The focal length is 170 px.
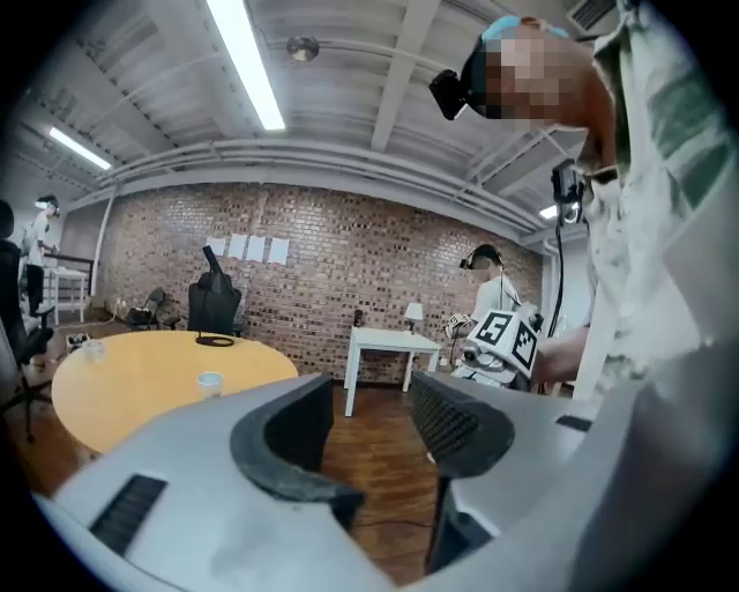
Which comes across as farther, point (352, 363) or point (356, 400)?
point (356, 400)

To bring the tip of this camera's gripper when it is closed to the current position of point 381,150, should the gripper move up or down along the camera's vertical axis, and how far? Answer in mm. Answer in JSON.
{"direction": "up", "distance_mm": 1459}

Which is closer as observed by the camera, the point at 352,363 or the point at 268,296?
the point at 352,363

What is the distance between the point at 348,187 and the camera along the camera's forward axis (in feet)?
6.134

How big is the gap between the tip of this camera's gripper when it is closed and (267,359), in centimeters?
85.3

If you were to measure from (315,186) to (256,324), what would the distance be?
5.564 ft

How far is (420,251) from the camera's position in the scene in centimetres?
205.5

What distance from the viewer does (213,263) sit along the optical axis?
70.0cm

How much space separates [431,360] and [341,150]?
2.160 meters

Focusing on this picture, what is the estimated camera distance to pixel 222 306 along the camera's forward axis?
128.0cm

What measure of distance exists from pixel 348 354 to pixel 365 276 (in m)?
0.899

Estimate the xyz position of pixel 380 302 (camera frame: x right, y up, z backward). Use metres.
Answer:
(0.141, -0.116, -1.967)

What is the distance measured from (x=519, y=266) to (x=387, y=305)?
2496mm

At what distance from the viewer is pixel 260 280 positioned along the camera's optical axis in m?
1.714

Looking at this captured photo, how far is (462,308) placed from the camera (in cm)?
218.3

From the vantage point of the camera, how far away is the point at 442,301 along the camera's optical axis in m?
2.120

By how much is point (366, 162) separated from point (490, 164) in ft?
4.473

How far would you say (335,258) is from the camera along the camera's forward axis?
1870 mm

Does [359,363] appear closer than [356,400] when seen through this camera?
No

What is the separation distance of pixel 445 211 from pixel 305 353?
2490mm

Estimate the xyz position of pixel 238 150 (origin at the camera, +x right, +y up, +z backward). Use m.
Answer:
(-1.400, 1.528, -1.304)

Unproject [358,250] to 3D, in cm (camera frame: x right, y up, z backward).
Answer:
(-10.7, 46.9, -191.5)

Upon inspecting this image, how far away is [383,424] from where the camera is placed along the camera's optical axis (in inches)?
52.03

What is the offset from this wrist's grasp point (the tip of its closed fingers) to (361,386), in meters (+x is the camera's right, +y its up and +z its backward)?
(-0.081, -1.078, -1.821)

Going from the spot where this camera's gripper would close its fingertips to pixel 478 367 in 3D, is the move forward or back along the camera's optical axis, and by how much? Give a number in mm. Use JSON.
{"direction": "forward", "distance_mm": 108}
